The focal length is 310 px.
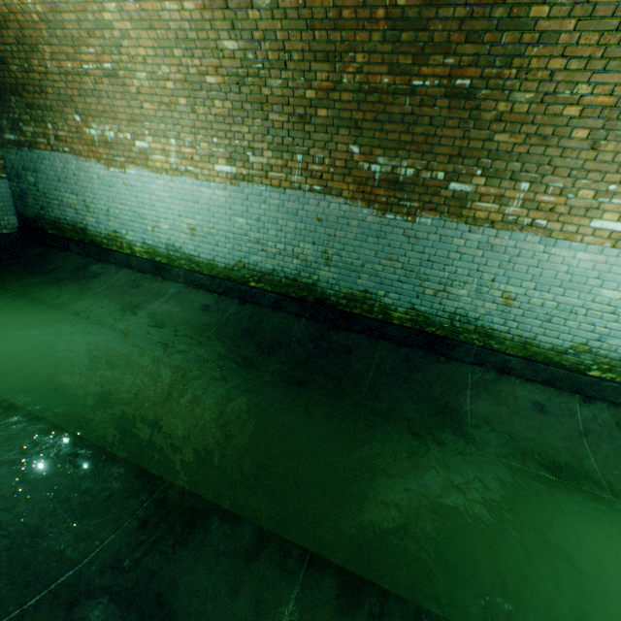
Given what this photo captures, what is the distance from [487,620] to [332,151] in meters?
4.77

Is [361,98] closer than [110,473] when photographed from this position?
No

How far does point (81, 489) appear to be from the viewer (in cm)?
237

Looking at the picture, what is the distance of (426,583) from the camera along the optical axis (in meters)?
2.23

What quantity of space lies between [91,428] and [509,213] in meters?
5.16

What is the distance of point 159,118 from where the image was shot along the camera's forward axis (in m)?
4.86

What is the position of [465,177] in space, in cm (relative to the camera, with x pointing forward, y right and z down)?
(374, 187, -161)

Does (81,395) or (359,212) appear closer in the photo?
(81,395)

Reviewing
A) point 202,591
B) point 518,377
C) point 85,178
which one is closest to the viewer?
point 202,591

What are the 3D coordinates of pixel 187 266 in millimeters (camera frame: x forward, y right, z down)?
(5738, -2268, -816)

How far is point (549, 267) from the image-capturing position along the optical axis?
3779 mm

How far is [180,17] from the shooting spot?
3779mm

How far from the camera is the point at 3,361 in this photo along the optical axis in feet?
12.5

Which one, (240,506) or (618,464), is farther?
(618,464)

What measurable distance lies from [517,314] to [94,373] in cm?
544

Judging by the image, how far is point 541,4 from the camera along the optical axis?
8.73ft

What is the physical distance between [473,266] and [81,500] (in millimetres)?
4656

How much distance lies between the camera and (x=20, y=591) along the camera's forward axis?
1.67 m

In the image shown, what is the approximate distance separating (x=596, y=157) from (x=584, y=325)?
1932 millimetres

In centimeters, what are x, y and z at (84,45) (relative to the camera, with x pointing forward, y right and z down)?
(454, -330, -388)

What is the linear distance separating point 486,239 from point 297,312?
287 centimetres

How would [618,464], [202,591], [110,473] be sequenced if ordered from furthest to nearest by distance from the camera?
1. [618,464]
2. [110,473]
3. [202,591]

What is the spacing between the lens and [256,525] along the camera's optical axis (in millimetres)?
2322
